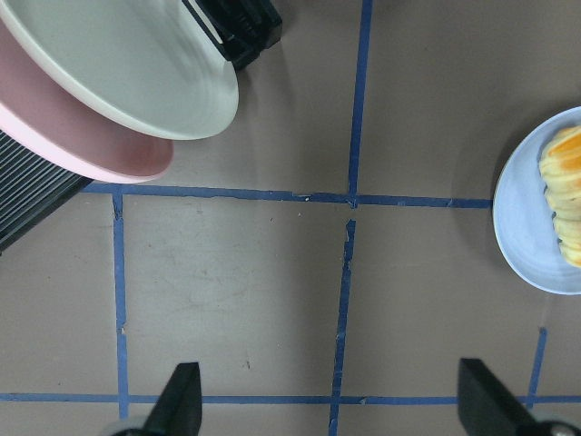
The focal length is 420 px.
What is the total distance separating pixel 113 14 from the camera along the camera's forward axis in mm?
319

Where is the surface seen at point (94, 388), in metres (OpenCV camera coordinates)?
(-0.220, 0.188, 0.468)

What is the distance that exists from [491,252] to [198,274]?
322mm

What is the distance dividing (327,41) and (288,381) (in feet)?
1.206

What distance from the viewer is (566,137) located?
409mm

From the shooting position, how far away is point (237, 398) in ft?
1.585

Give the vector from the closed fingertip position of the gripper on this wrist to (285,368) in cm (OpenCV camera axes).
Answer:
(-2.1, 11.2, 31.9)

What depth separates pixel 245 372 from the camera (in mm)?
477

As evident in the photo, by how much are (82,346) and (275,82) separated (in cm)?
34.8

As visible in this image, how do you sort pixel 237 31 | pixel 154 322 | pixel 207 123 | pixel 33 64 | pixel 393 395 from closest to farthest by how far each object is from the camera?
pixel 33 64, pixel 207 123, pixel 237 31, pixel 154 322, pixel 393 395

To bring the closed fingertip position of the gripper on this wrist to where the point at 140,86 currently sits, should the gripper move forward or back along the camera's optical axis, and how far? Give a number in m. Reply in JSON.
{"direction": "forward", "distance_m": 0.146}

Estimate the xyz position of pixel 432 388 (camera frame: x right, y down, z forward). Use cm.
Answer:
(16.5, 19.9, 49.8)

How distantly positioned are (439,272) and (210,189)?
0.872ft

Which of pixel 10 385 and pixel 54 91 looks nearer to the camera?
pixel 54 91

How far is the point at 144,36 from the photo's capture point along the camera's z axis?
1.109 ft

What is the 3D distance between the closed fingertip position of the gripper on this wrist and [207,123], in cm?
22.9

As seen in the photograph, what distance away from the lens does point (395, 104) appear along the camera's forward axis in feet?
1.397

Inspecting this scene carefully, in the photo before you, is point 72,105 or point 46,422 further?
point 46,422

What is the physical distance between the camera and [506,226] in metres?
0.452

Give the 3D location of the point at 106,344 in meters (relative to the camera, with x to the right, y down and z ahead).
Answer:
(-0.203, 0.136, 0.458)

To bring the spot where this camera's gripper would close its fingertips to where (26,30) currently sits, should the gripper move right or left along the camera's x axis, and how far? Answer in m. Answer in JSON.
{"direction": "left", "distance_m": 0.152}

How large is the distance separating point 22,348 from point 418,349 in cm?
43.8

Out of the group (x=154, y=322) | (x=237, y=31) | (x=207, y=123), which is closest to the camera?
(x=207, y=123)

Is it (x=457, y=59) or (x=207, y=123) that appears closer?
(x=207, y=123)

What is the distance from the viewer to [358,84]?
1.376 feet

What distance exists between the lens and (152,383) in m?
0.472

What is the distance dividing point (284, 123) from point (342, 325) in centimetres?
23.0
